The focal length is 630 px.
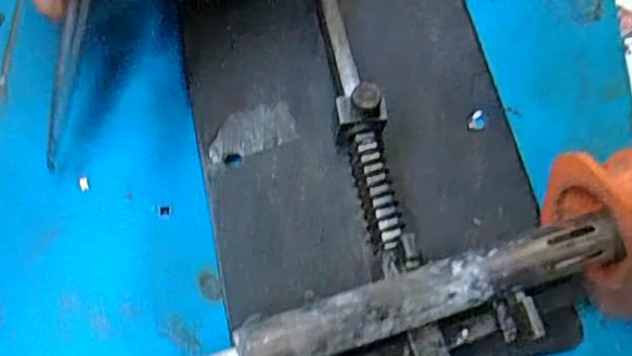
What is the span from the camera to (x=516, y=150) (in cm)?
16.7

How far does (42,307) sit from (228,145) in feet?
0.192

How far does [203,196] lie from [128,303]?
1.22 inches

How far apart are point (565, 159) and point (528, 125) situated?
32 mm

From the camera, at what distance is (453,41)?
17.6 centimetres

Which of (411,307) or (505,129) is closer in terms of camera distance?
(411,307)

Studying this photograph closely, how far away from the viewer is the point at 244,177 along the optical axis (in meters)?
0.155

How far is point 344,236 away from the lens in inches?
5.99

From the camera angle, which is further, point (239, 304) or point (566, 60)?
point (566, 60)

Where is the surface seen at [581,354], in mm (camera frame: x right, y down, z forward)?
(60, 40, 147)

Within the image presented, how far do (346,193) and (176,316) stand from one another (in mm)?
51

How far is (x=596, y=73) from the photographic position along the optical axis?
178 millimetres

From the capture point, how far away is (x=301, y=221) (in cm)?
15.3

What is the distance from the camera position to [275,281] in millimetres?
146

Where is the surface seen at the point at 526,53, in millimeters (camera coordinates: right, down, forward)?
(56, -33, 179)

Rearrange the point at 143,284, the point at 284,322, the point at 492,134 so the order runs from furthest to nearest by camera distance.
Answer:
1. the point at 492,134
2. the point at 143,284
3. the point at 284,322

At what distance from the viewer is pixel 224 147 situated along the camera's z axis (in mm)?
157

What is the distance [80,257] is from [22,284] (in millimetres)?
15

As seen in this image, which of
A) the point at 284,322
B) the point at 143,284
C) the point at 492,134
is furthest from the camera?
the point at 492,134

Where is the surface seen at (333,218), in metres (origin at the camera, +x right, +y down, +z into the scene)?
(0.004, 0.010, 0.154)

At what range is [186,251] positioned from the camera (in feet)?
0.486

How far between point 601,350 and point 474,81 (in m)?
0.073
